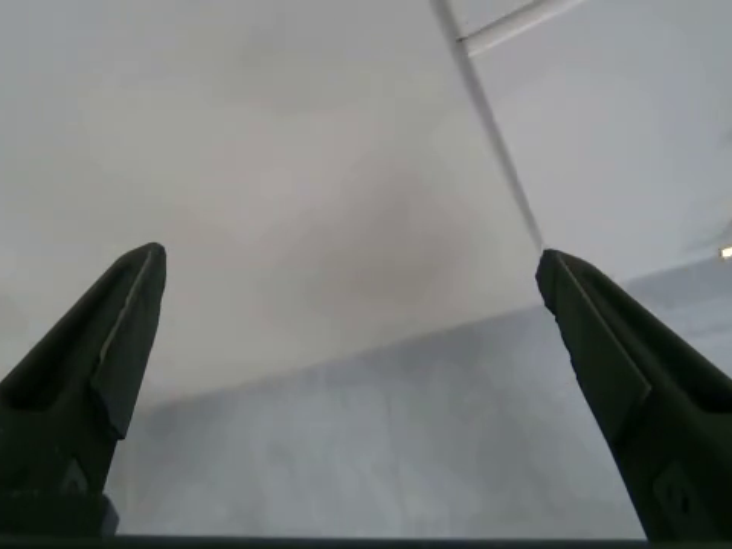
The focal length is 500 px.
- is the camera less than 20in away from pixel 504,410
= Nope
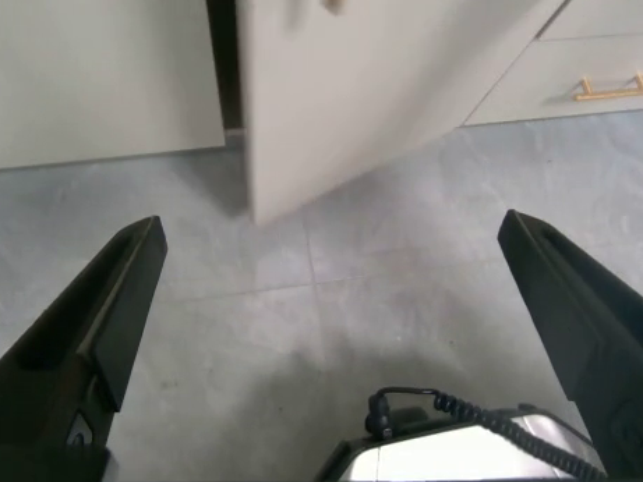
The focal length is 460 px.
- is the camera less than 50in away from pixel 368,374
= Yep
